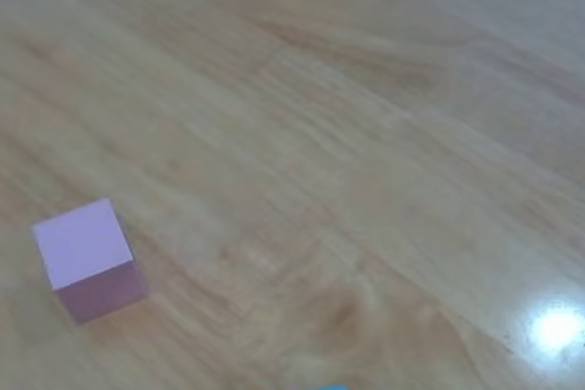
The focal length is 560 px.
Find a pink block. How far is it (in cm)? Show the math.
Location: (92, 270)
Edge pixels: (69, 212), (109, 311)
Size in pixels = √((109 - 69)² + (311 - 212)²) = 107 px
Actual size ≈ 4.0 cm
Distance from the camera = focal length × actual size / size in pixels = 560 × 4.0 / 107 = 20.9 cm
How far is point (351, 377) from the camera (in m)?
0.206
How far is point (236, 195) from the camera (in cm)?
24.6
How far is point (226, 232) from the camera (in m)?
0.237
